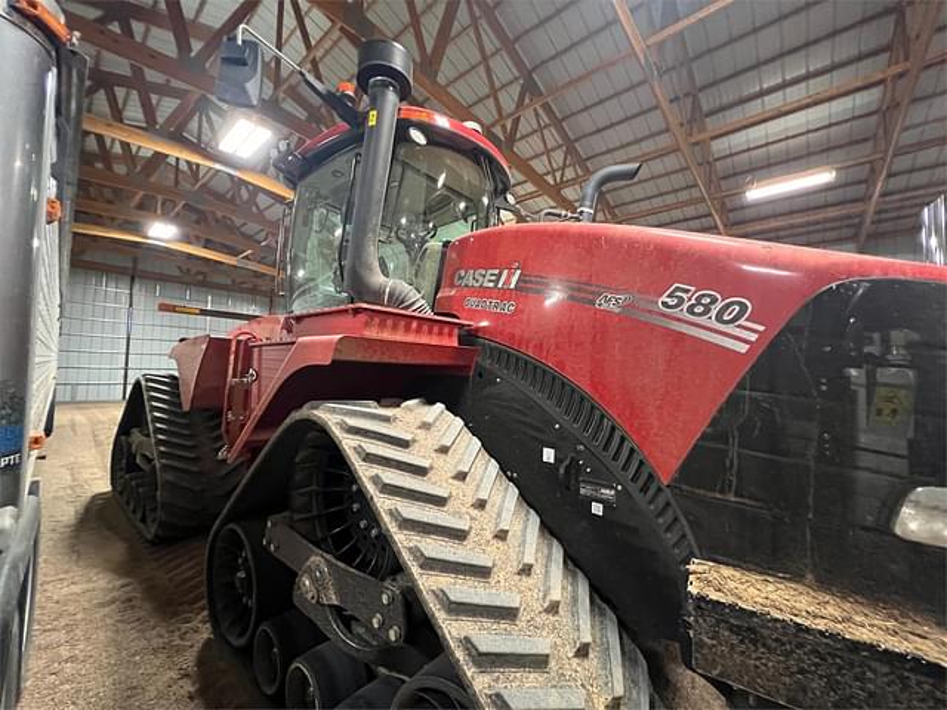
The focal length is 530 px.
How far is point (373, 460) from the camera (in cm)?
212.1
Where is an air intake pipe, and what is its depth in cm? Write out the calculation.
Pixel: (373, 176)
Opposite edges: (376, 303), (382, 40)
Apparent size = √((382 − 376)² + (303 − 40)²) = 263 px
Real size ≈ 140.0 cm
Distance = focal length × real size / apparent size = 530 × 140.0 / 263 = 282.1 cm
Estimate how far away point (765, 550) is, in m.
1.887
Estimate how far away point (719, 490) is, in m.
1.992
